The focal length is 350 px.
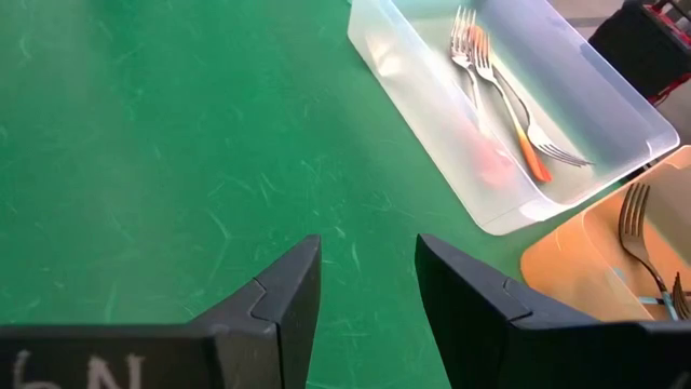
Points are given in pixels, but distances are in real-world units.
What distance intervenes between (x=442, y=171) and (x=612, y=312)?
140mm

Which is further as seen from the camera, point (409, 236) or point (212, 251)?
point (409, 236)

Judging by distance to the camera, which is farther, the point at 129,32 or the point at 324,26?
the point at 324,26

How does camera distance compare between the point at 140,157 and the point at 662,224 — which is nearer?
the point at 140,157

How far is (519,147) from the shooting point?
12.70 inches

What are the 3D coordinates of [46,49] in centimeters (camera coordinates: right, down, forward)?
(-20.5, -9.9, 24.0)

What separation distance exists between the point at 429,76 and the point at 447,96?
0.022m

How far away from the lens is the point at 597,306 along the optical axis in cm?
20.4

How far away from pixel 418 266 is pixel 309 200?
0.142 m

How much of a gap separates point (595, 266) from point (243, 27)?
31.3cm

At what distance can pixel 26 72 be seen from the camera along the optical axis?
0.227m

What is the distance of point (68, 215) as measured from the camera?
0.192 meters

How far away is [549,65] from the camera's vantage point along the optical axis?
0.355 metres

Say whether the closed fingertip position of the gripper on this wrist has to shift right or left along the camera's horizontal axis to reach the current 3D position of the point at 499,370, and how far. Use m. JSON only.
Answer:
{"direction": "right", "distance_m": 0.018}

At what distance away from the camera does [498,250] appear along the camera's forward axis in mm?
260

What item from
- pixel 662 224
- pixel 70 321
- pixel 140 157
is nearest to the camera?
pixel 70 321

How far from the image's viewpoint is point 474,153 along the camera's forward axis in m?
0.239

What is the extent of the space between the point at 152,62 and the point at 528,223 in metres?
0.289

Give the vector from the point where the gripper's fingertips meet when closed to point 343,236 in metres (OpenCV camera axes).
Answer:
(-0.011, 0.010, 0.124)

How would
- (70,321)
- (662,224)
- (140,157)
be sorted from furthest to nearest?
1. (662,224)
2. (140,157)
3. (70,321)

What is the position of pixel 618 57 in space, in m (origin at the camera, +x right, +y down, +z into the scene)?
(1.634, -0.807, 2.071)

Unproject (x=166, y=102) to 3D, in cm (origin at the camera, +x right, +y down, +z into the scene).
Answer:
(-12.4, -6.4, 24.5)

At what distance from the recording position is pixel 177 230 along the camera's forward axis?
0.672 feet

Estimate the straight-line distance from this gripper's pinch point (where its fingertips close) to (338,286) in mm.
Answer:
113

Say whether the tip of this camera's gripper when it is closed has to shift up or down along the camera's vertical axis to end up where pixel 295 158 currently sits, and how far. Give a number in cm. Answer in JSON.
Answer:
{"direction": "up", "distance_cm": 4.4}

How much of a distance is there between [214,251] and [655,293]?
1.100ft

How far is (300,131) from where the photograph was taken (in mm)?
265
